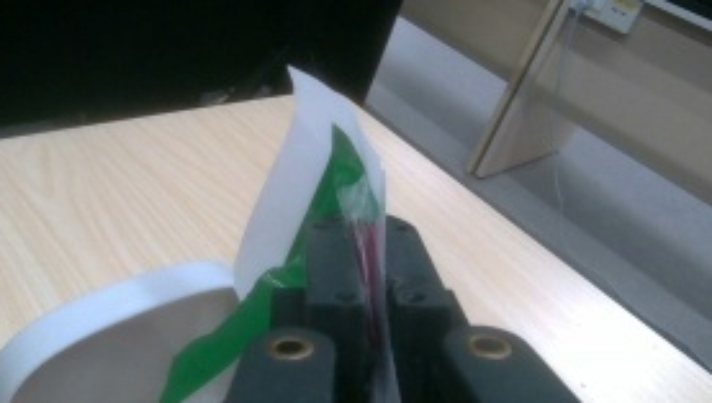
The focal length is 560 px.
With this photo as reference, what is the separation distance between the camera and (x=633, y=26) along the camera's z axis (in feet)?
4.891

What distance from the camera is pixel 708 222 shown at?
2190 millimetres

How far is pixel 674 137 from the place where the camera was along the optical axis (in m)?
1.522

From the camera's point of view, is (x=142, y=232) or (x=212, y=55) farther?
(x=212, y=55)

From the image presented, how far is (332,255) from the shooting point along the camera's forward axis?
94 mm

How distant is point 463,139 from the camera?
2.115m

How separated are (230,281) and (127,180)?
33.6 cm

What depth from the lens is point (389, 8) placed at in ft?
4.461

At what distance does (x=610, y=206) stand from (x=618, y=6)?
824 millimetres

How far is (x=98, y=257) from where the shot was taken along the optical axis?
361 mm

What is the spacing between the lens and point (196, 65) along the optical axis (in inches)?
43.85

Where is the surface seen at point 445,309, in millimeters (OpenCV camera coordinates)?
(13, 15, 80)

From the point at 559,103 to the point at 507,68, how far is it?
18.3 cm

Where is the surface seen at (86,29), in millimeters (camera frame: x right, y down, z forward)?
(-446, -285, 891)

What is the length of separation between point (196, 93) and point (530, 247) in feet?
2.769

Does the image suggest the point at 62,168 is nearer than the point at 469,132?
Yes

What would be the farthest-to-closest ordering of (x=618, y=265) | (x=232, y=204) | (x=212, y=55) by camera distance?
1. (x=618, y=265)
2. (x=212, y=55)
3. (x=232, y=204)

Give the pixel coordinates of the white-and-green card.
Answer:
(325,186)
